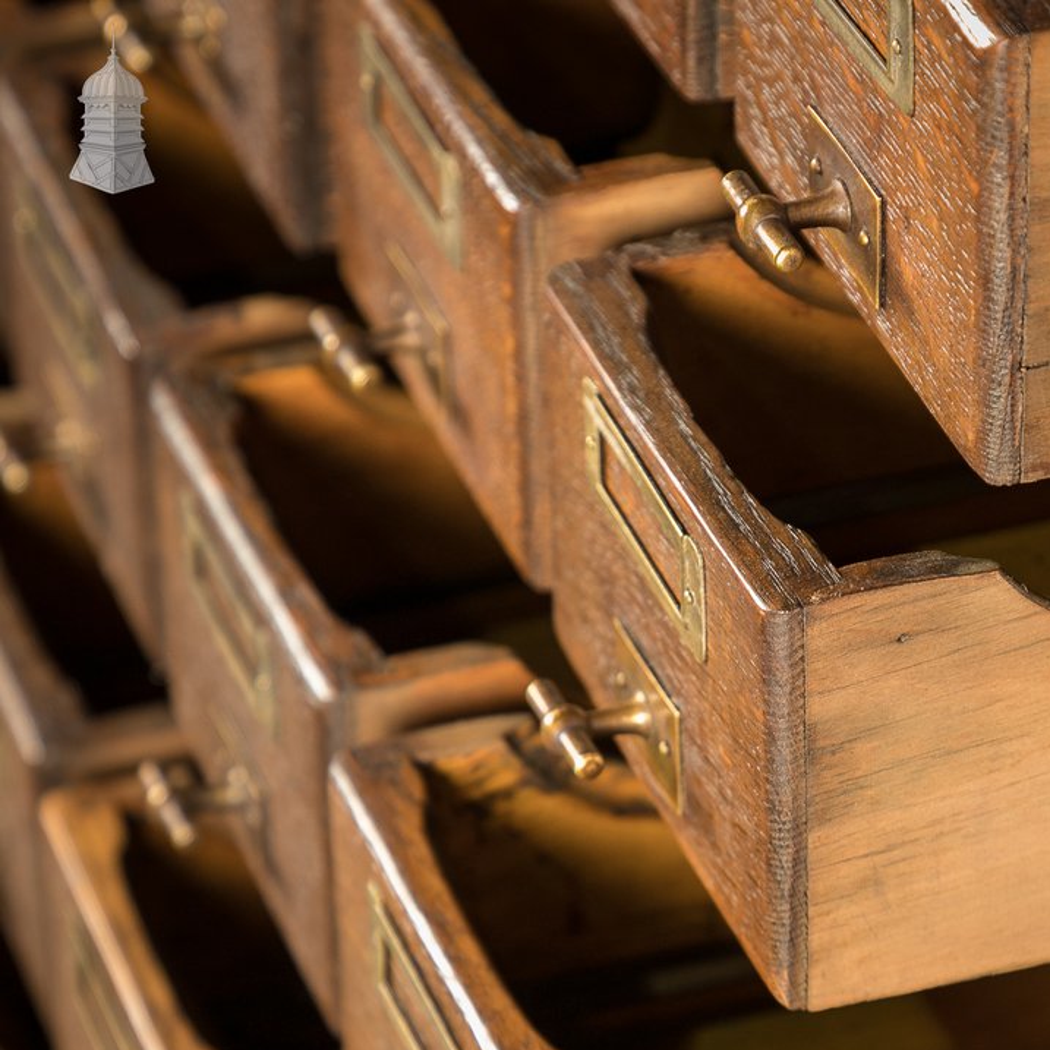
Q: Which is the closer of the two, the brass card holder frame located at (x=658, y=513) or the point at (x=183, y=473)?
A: the brass card holder frame located at (x=658, y=513)
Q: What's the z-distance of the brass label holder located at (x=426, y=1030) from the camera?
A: 1146 millimeters
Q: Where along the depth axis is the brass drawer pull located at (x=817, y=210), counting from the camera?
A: 1029 millimeters
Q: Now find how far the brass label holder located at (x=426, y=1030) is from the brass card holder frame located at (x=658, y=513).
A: 156 millimeters
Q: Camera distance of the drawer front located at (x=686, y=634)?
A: 1049 millimeters
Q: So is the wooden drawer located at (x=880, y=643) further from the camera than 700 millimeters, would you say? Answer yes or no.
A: yes
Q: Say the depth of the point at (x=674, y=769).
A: 1079 millimeters
